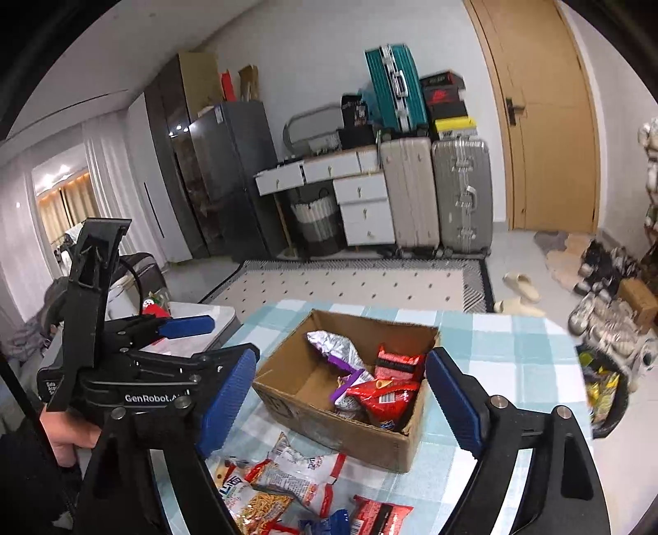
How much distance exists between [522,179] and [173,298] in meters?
3.260

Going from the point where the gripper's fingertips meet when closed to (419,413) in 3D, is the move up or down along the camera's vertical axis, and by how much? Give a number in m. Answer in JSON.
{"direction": "down", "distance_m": 0.084}

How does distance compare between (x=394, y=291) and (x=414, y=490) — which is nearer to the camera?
(x=414, y=490)

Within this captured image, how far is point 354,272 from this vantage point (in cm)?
171.0

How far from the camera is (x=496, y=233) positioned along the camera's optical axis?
1.719m

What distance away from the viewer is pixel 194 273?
2.518m

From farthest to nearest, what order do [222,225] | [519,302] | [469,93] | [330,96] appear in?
[222,225] > [330,96] > [469,93] > [519,302]

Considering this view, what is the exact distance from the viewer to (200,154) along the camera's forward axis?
184.0cm

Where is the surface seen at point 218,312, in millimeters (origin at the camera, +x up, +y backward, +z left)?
(-100, -831, 432)

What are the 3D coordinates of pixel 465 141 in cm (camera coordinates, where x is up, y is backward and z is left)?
(82.5, -115.7, -72.8)

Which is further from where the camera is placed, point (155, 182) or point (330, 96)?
point (155, 182)

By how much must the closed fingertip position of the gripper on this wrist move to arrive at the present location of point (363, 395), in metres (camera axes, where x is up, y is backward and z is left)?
(-0.084, -0.127, -0.025)

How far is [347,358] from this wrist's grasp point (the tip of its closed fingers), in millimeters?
218

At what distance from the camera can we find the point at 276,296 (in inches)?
65.57

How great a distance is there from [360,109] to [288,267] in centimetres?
131.6

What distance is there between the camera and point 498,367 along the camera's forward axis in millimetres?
317

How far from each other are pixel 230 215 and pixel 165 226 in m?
1.375

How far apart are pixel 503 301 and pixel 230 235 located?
2.260 m

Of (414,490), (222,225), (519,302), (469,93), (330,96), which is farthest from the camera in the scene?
(222,225)

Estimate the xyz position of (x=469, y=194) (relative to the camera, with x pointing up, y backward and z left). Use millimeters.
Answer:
(535, -1290, -775)

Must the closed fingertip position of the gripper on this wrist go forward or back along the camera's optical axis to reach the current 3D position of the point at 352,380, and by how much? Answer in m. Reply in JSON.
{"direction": "forward", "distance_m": 0.168}

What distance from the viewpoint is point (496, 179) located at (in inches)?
61.42

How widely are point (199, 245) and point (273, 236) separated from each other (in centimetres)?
117.6

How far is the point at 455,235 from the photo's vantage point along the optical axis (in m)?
1.469

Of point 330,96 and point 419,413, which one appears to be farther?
point 330,96

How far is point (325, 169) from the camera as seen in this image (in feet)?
5.167

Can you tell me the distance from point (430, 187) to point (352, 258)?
78.9cm
